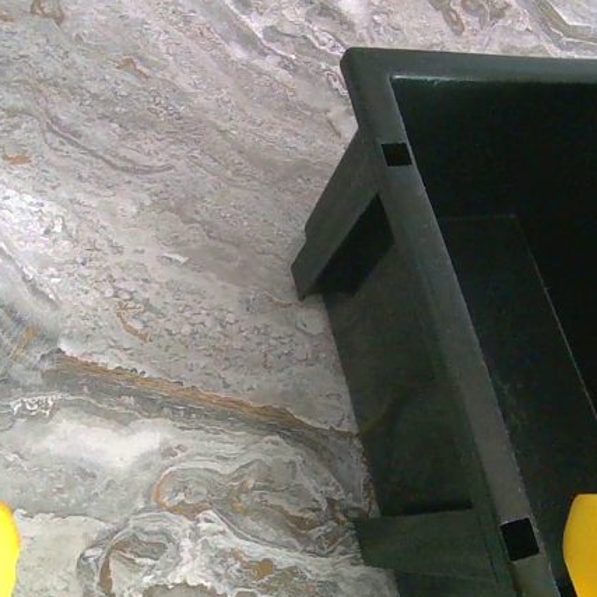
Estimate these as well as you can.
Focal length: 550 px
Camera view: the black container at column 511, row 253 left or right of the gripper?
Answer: Right.
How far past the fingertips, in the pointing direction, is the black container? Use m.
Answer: About 0.154 m.
